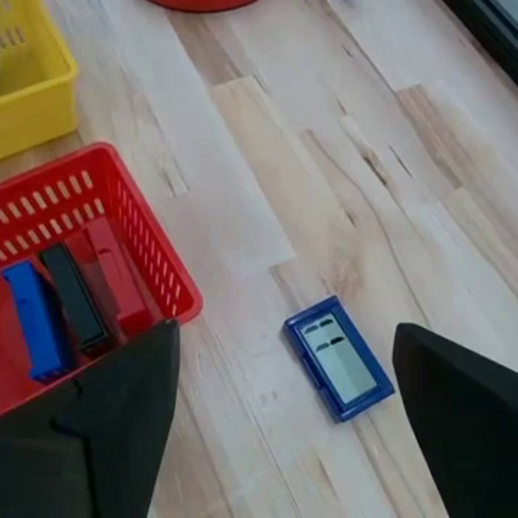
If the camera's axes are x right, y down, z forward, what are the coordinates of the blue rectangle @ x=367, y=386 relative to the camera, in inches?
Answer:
(2.6, 2.6, 10.0)
